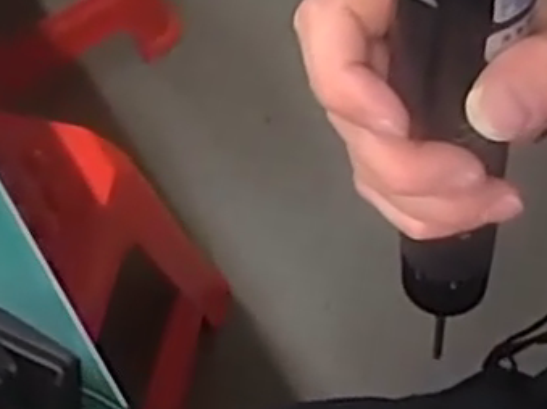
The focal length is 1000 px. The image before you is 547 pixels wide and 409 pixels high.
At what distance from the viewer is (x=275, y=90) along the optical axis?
55.16 inches

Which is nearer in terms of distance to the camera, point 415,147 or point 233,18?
point 415,147

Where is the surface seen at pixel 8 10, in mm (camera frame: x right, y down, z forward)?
(-380, -279, 1416)

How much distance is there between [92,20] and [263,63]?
0.848 ft

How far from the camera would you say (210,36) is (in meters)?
1.39

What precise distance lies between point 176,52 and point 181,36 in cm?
2.4

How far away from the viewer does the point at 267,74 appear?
1.40 metres

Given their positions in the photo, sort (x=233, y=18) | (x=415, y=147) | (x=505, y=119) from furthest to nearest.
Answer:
(x=233, y=18) > (x=415, y=147) > (x=505, y=119)

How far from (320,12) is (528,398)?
0.38 metres

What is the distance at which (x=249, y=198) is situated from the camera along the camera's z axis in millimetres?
1349

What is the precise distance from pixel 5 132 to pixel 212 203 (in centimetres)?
53.9

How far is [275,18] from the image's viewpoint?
1408 mm

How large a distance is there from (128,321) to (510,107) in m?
0.74

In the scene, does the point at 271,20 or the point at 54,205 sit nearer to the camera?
the point at 54,205

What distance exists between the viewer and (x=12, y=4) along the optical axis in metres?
1.42

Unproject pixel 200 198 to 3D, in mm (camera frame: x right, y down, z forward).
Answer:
(-97, -8, 1333)

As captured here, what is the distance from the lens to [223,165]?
4.477ft

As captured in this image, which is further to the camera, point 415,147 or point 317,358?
point 317,358

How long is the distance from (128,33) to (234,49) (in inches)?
6.04

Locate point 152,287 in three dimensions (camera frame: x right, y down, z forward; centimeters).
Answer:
(-11.8, 8.1, 98.4)

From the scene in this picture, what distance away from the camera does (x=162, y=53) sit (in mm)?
1373

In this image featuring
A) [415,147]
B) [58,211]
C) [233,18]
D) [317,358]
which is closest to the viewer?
[415,147]

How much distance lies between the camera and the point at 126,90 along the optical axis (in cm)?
135.2
